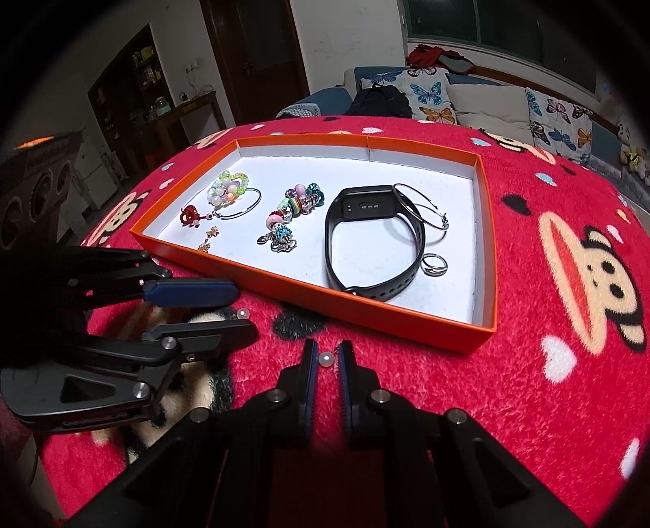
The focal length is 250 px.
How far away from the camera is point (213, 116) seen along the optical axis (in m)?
2.019

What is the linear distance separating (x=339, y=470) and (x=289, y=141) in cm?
31.0

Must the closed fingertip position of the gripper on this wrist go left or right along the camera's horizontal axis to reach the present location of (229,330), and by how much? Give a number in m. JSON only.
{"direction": "left", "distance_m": 0.050}

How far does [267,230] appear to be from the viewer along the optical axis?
0.193m

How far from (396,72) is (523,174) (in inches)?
62.04

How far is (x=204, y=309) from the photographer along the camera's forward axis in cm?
15.4

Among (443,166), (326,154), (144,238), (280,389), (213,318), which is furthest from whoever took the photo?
(326,154)

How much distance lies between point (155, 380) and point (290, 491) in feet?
0.249

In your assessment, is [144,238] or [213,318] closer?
[213,318]

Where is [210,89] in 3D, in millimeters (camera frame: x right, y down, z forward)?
(-1160, -1918, 1754)

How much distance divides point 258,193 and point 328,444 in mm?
224

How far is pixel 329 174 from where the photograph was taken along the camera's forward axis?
234mm

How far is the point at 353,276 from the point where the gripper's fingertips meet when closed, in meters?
0.049

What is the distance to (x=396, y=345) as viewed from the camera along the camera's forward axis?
124mm

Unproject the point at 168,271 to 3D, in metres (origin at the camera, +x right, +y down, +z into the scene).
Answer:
(-0.096, -0.006, 0.130)

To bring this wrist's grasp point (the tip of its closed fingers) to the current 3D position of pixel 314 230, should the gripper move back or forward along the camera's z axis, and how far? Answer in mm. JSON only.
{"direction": "forward", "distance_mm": 55}

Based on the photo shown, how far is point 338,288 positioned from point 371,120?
1.192 feet

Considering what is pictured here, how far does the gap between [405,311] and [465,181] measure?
0.600ft

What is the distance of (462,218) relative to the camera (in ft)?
0.567

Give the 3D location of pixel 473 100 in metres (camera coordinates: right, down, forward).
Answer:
(0.922, -1.130, 1.043)

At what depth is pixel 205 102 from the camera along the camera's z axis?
173.6 cm

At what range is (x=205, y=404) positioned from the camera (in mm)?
112

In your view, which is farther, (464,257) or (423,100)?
(423,100)

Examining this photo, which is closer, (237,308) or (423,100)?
(237,308)

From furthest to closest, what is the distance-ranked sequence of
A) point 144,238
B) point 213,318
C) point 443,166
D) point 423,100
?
1. point 423,100
2. point 443,166
3. point 144,238
4. point 213,318

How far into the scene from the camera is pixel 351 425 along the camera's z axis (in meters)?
0.070

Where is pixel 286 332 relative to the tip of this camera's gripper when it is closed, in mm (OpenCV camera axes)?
(-24, -7, 8)
